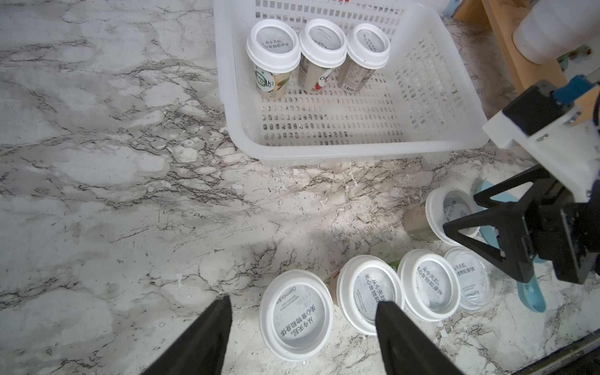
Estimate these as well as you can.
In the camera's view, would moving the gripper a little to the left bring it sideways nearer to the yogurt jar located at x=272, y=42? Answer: Yes
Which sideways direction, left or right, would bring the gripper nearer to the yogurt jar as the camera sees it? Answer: Left
